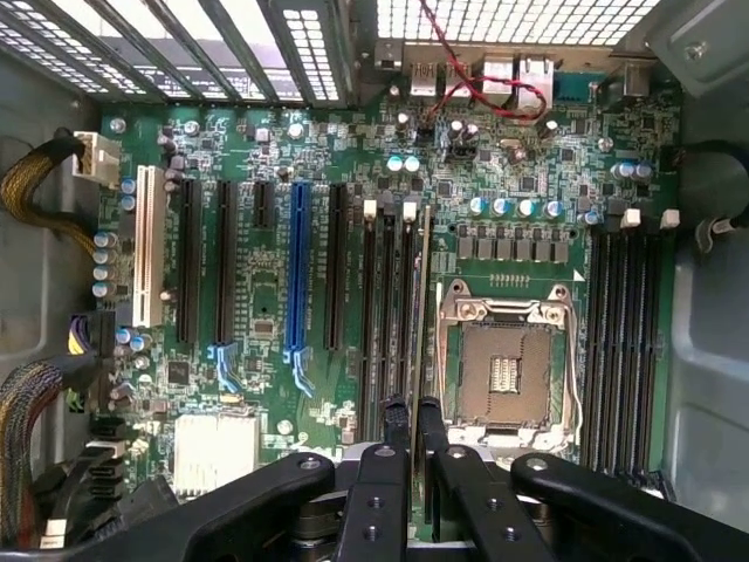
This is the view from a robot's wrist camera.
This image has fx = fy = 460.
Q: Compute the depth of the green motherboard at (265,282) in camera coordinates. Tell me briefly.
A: 10.2 in, roughly.
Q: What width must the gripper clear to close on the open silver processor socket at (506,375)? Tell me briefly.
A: Something like 3.0 in.
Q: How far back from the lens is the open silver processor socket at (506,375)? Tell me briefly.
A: About 10.0 in.
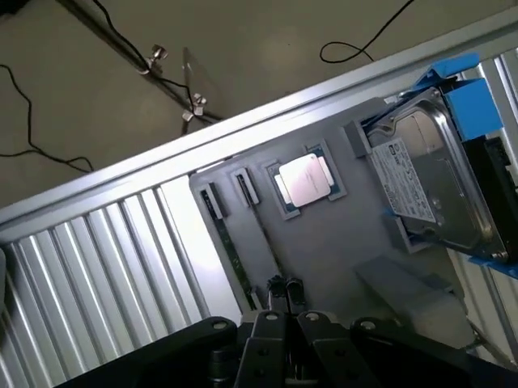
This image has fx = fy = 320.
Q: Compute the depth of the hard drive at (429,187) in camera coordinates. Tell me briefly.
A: 7.8 in, roughly.
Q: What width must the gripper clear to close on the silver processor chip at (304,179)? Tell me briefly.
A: Something like 1.9 in.
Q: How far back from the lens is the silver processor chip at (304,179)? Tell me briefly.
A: About 11.5 in.
